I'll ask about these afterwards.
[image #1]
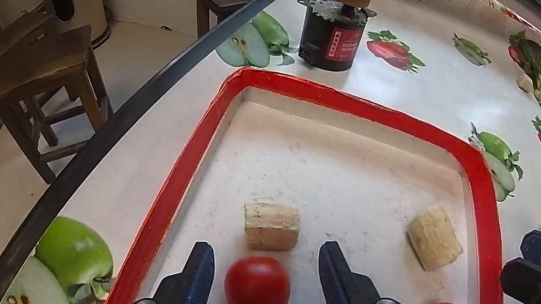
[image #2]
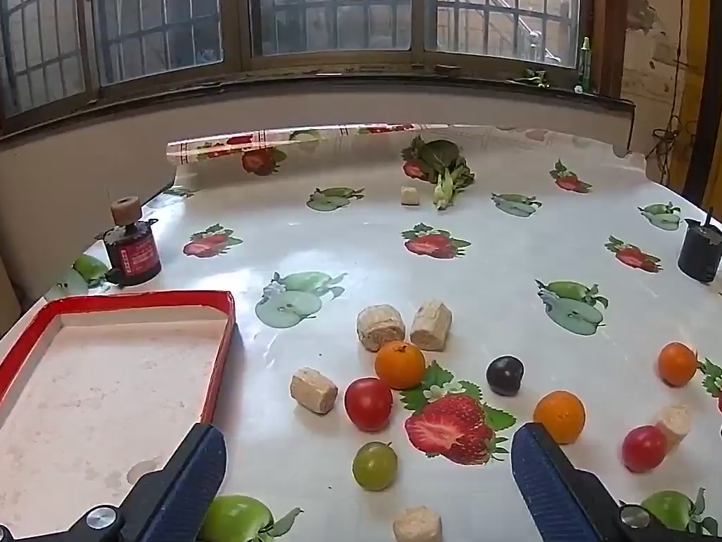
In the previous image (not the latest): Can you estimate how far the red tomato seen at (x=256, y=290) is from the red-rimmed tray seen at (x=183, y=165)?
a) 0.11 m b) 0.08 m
b)
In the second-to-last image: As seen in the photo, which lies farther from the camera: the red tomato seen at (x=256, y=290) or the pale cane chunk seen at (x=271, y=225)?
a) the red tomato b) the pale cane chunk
b)
